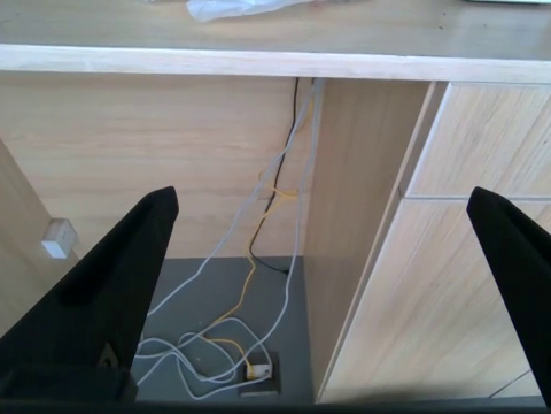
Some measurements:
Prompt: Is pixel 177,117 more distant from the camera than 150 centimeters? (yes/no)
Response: No

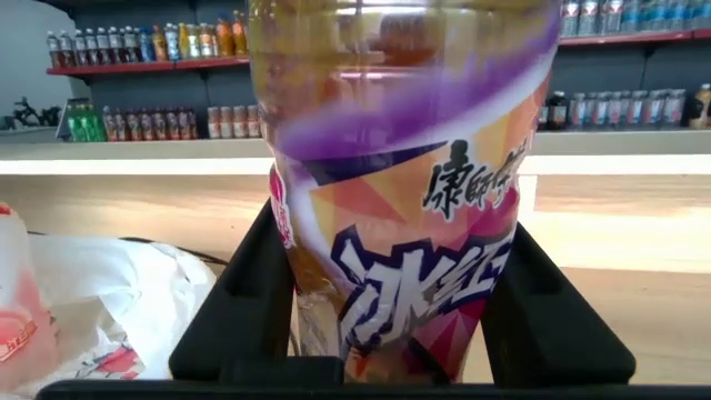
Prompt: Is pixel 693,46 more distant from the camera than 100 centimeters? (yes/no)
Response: Yes

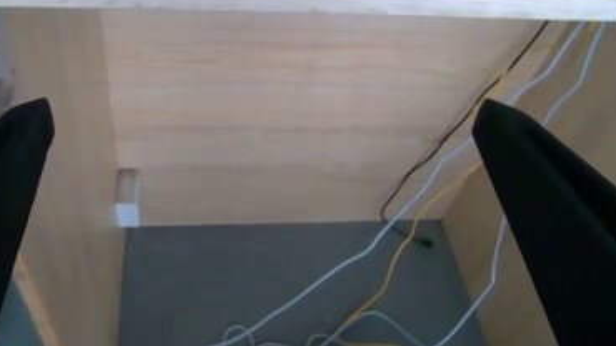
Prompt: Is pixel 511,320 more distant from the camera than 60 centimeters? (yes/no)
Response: Yes

